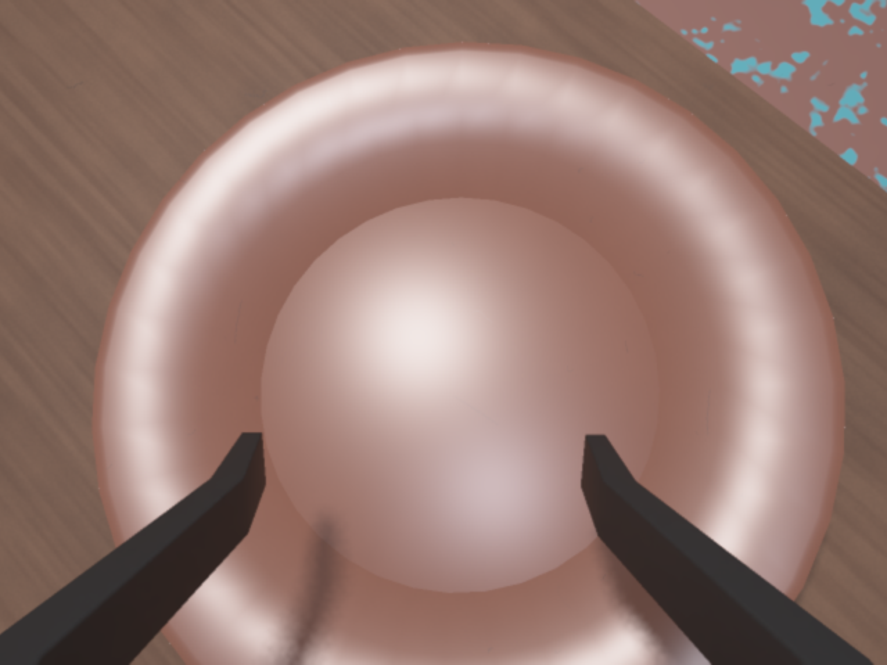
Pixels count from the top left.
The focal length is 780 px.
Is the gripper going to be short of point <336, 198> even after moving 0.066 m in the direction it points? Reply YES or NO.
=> YES
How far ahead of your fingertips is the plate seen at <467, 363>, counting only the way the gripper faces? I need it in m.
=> 0.055 m forward.
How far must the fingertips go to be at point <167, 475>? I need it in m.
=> The gap is 0.081 m.
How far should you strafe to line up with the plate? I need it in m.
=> 0.012 m right.
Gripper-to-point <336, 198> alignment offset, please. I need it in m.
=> 0.026 m left and 0.038 m up in the gripper's own frame.
